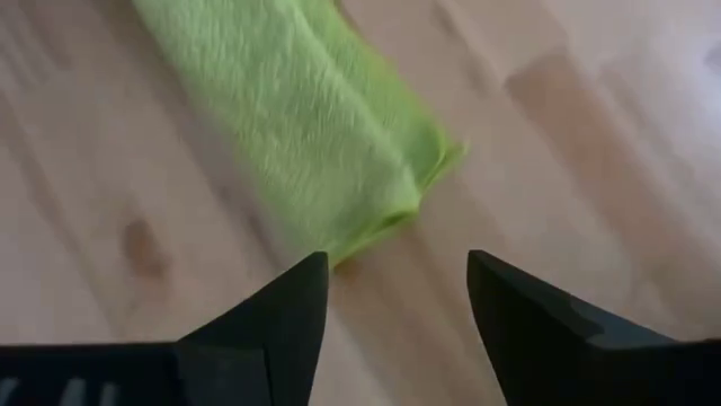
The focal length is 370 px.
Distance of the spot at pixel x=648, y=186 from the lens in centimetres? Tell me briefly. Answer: Approximately 18.2 centimetres.
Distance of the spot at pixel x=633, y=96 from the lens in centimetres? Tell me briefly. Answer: Approximately 18.8 centimetres.
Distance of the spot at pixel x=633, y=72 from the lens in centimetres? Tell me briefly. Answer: Approximately 19.0 centimetres.
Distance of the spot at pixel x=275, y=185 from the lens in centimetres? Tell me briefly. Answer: Approximately 18.4 centimetres.
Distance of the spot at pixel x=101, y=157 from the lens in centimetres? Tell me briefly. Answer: Approximately 18.7 centimetres.
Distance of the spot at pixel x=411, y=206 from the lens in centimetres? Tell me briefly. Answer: Approximately 17.8 centimetres.
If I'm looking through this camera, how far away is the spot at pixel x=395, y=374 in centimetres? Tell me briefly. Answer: About 17.0 centimetres.
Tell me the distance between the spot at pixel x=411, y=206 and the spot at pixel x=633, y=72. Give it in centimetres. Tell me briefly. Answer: Around 13.8 centimetres.
